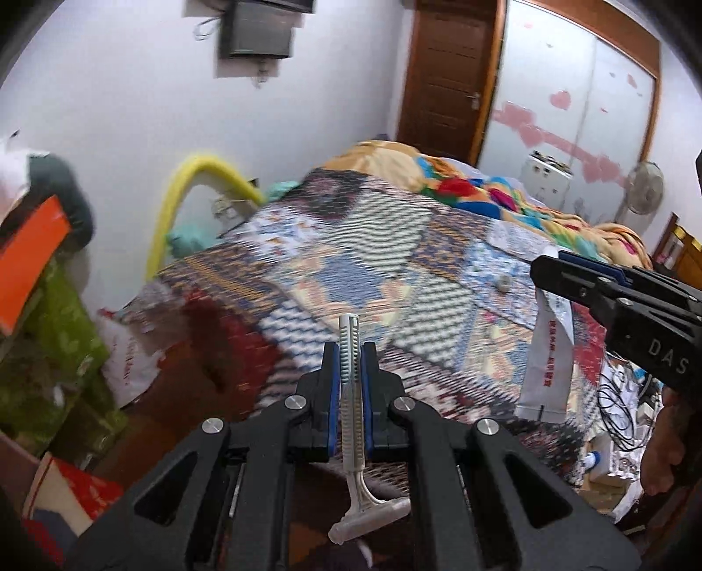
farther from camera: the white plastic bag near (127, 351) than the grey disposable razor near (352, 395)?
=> yes
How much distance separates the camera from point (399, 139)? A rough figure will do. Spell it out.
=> one hundred five inches
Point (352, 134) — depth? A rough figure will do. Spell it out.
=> eighty-one inches
